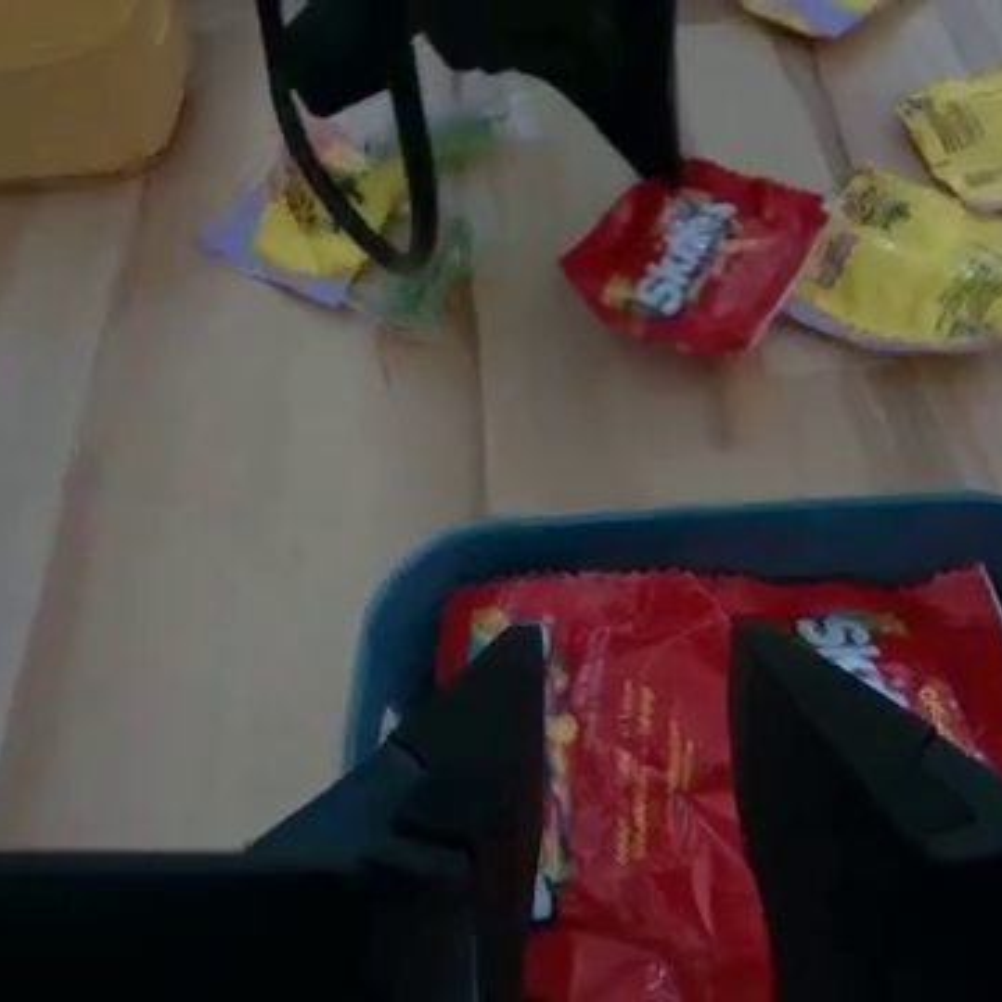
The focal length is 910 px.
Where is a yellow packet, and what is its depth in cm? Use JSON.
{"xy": [925, 279], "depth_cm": 29.1}
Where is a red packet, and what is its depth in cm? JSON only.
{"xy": [683, 265], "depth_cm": 28.5}
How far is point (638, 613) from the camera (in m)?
0.191
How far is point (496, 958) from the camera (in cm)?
7.2
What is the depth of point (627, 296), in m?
0.284
